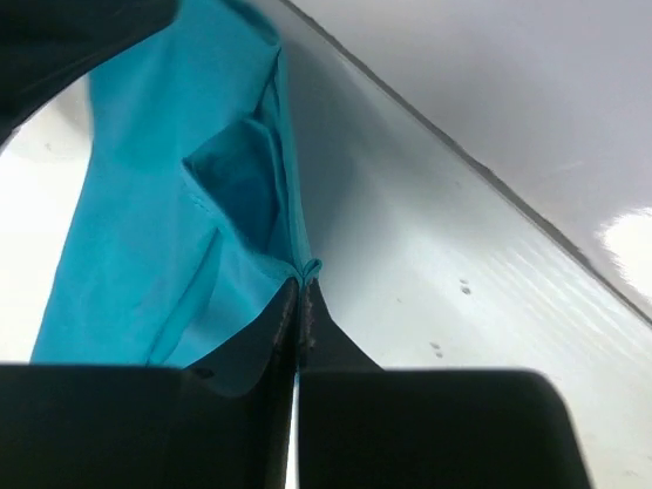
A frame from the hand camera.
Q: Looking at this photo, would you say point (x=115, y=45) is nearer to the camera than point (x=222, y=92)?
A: yes
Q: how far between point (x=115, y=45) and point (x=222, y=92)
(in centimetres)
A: 4.8
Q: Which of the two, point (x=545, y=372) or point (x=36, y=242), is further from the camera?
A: point (x=36, y=242)
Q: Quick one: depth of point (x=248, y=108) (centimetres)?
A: 20.3
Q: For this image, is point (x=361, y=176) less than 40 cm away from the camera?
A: yes
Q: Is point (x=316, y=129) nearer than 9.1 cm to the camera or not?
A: no
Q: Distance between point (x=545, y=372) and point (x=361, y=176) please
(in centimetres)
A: 12.6
